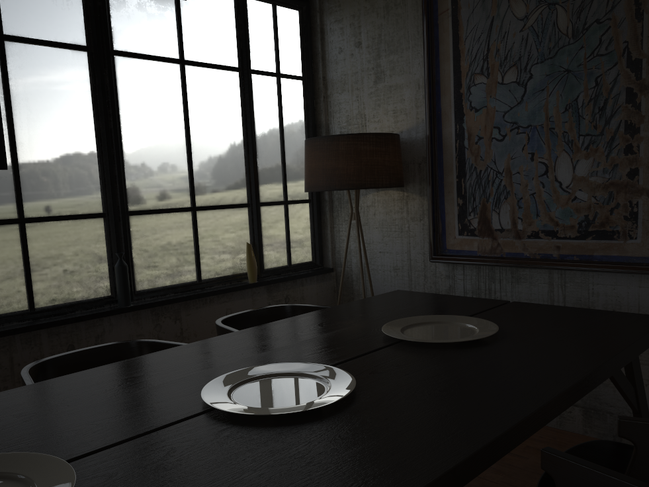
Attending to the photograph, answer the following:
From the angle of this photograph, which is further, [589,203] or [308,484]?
[589,203]

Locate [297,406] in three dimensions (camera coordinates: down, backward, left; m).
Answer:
(0.51, -1.81, 0.08)

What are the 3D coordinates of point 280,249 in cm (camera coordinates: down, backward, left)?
(5, -490, 37)

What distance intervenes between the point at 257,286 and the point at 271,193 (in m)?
0.80

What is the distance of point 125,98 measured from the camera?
12.7 feet

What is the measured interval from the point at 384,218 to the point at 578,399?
9.67 ft

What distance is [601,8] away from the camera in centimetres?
347

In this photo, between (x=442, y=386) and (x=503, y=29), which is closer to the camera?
(x=442, y=386)

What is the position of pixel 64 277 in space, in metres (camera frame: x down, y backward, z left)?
(0.21, -3.61, 1.61)

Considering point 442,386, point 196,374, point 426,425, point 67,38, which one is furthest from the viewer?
point 67,38

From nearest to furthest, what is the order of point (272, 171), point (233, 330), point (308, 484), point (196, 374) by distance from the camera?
point (308, 484) → point (196, 374) → point (233, 330) → point (272, 171)

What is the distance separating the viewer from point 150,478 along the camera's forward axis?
1411 mm

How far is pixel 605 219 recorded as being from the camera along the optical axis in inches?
140

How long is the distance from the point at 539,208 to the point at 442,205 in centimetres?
73

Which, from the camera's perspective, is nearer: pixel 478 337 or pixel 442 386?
pixel 442 386

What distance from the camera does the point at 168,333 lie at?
4030 mm

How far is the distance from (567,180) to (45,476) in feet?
10.9

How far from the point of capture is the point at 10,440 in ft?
5.54

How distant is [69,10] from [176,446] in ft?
10.0

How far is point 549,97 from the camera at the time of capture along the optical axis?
12.2 ft

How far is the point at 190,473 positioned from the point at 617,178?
306 cm

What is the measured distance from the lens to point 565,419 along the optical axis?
3.90 m

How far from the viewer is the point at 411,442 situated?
5.06 feet
